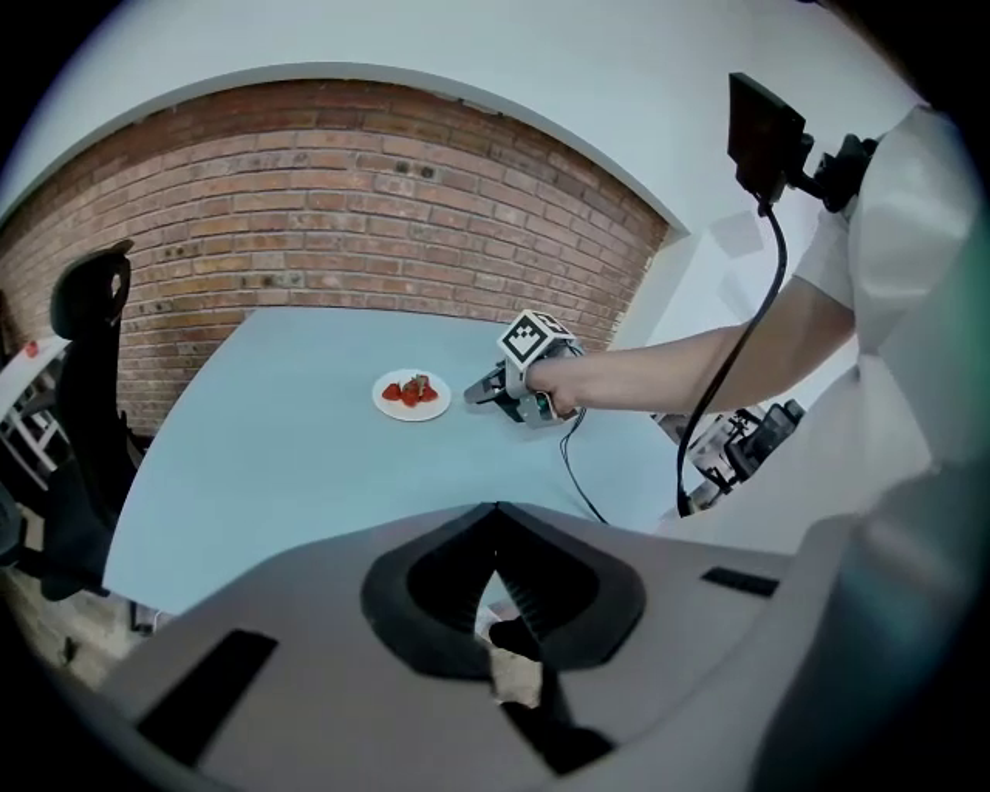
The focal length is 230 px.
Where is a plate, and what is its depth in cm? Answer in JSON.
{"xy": [424, 410], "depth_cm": 42.8}
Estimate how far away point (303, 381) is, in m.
0.399
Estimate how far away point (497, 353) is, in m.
0.709
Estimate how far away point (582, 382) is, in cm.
28.5
